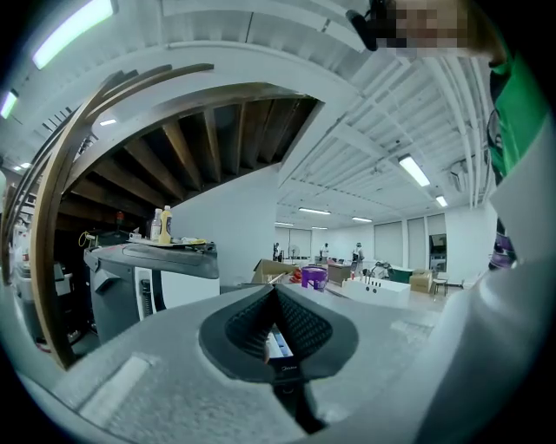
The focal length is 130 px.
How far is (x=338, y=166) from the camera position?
227.4 centimetres

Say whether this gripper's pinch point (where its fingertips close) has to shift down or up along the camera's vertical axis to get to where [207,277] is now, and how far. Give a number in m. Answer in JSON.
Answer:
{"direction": "down", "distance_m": 0.215}

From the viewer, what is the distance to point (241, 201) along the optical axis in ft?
6.200

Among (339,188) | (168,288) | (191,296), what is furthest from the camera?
(339,188)

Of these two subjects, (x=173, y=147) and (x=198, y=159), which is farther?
(x=198, y=159)

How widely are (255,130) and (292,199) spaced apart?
10.027ft

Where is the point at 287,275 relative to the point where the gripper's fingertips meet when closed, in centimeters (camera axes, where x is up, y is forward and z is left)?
(-65.2, 147.9, -15.5)

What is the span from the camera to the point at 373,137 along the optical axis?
4.660ft

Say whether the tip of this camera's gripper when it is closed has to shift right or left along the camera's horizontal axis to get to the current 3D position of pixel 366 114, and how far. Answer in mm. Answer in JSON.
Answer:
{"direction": "right", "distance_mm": 1067}

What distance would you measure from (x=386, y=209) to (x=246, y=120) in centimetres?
525.2

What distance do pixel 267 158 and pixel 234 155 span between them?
64.9cm

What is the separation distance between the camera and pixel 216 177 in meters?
1.584

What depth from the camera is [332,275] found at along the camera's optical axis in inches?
173.90

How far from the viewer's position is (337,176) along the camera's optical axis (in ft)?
8.528

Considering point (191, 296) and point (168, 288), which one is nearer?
point (168, 288)

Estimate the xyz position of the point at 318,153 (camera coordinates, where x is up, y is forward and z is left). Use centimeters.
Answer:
(110.8, 196.8, -71.1)

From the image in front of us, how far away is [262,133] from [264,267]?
1494mm

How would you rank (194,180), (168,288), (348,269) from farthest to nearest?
1. (348,269)
2. (194,180)
3. (168,288)

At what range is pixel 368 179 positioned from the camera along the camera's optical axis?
2453 millimetres

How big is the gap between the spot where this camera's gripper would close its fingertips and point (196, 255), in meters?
0.658

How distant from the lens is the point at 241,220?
186.6cm

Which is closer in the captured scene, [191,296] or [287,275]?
[191,296]

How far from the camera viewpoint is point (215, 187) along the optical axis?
1759 millimetres

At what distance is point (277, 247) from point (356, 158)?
4231 mm

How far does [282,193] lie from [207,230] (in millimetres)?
2510

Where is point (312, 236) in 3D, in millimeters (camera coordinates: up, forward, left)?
(-787, 6161, -1788)

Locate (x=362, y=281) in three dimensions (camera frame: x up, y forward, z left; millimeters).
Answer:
(-1577, 2818, -2238)
